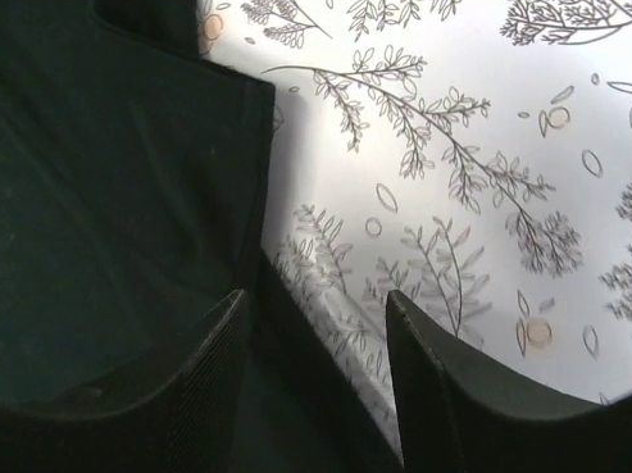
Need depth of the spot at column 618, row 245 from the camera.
Roughly 14.0 centimetres
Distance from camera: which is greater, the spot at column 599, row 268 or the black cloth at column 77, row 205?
The black cloth at column 77, row 205
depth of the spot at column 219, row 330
Roughly 11.0 centimetres
